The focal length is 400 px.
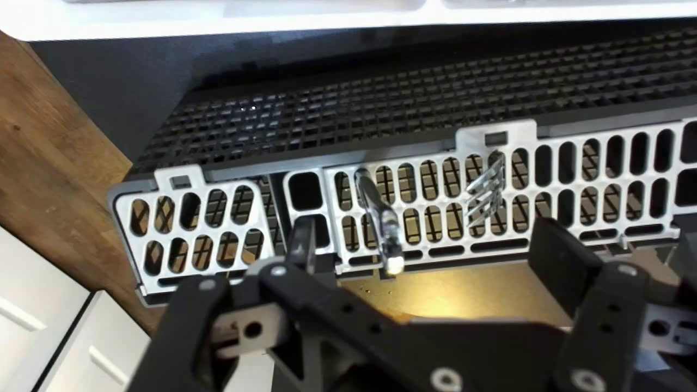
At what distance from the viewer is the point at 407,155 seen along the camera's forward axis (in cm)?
22.0

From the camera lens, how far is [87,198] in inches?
56.01

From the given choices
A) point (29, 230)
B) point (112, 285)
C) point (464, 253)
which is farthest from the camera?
point (112, 285)

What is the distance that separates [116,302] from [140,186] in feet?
6.24

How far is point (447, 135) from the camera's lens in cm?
21.8

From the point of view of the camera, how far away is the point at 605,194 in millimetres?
225

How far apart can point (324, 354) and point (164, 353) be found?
0.115ft

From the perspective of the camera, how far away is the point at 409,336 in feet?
0.27

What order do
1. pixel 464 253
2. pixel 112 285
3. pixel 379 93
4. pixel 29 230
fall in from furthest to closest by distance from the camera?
pixel 112 285 > pixel 29 230 > pixel 379 93 > pixel 464 253

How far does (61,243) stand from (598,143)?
6.142ft

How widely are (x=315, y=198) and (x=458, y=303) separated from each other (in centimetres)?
35.1

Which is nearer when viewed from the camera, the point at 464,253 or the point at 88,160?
the point at 464,253

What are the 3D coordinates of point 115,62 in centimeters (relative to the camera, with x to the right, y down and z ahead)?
(-18.7, -10.7, 31.6)

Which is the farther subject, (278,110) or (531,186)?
(278,110)

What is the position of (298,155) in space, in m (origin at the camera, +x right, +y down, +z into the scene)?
(-0.030, -0.024, 0.228)

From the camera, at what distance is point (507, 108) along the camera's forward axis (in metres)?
0.24

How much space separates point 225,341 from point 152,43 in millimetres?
281

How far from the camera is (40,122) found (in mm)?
1228

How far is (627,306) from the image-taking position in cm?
9.0

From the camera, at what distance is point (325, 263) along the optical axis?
0.24 meters

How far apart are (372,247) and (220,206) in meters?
0.10

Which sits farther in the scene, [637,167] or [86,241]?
[86,241]

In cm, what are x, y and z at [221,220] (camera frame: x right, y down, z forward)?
(-8.1, 1.5, 25.0)
